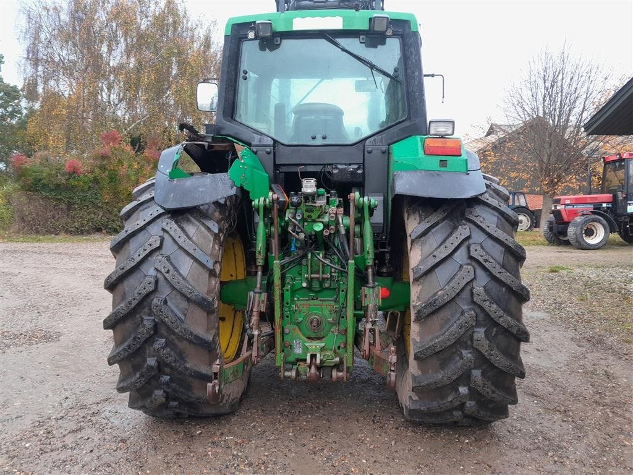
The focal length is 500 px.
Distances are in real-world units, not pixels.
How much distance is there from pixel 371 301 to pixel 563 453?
1.30 m

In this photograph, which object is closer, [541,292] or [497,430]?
[497,430]

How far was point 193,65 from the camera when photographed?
72.5ft

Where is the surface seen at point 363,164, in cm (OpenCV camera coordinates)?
(29, -45, 308)

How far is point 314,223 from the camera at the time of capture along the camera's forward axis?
2686 mm

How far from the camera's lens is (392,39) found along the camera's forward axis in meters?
3.19

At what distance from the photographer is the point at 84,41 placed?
835 inches

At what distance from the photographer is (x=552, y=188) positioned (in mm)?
20359

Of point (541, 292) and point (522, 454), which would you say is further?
point (541, 292)

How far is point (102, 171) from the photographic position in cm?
1479

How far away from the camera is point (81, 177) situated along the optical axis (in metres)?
14.6

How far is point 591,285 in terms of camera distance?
7.45 m

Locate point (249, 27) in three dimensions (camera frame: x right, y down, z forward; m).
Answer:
(-0.43, -1.36, 3.22)

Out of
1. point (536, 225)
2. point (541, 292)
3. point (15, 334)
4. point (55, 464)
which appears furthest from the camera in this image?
point (536, 225)

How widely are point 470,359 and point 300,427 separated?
3.61 feet

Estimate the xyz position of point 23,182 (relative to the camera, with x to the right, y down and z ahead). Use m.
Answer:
(-8.36, -1.56, 14.16)

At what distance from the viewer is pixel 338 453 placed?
2598 mm

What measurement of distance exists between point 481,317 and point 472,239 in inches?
15.5

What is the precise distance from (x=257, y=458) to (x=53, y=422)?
136 centimetres

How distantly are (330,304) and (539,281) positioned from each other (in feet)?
20.5

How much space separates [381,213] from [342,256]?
40cm

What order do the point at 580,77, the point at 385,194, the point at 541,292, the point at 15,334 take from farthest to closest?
the point at 580,77, the point at 541,292, the point at 15,334, the point at 385,194

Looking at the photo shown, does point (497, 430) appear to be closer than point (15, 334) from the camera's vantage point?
Yes
